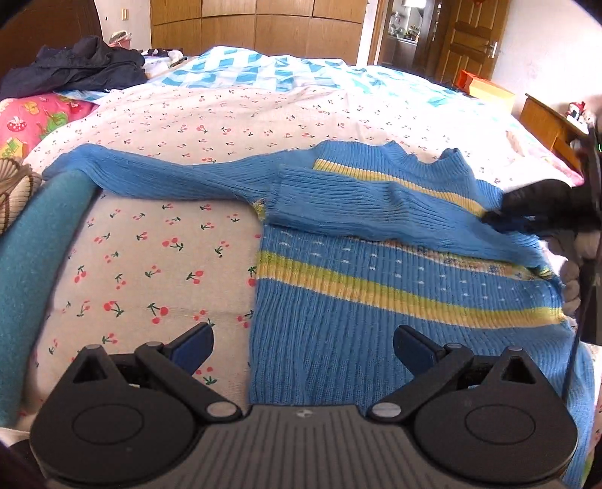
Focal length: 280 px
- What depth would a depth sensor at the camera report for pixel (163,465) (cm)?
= 3.8
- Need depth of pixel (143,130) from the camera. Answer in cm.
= 37.4
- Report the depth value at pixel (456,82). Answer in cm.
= 107.1
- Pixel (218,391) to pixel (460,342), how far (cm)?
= 16.9
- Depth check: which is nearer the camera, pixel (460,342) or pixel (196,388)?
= pixel (196,388)
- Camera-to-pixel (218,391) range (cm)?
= 13.9
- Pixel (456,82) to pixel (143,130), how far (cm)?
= 145.2
